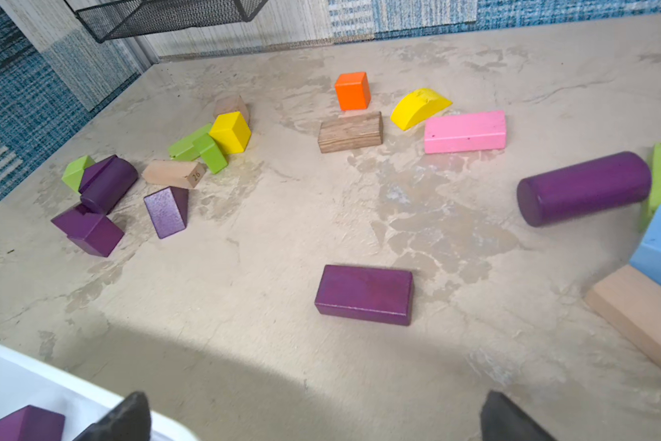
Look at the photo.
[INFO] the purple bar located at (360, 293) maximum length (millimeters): 59
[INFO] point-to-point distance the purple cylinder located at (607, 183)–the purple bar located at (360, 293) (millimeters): 155
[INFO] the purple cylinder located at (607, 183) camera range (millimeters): 195
